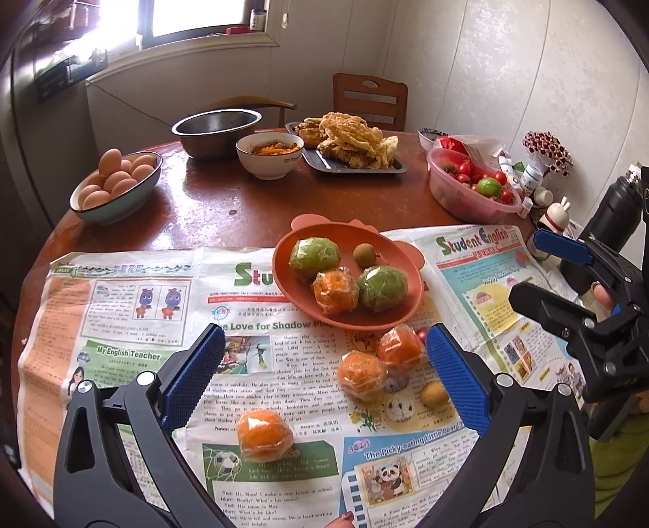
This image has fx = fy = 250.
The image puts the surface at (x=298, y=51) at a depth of 0.887 metres.
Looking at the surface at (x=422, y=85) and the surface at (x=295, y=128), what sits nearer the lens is the surface at (x=295, y=128).
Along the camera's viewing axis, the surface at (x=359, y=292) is 0.234 metres out.
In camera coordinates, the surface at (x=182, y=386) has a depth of 0.069 metres.
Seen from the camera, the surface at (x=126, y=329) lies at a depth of 0.190 metres.
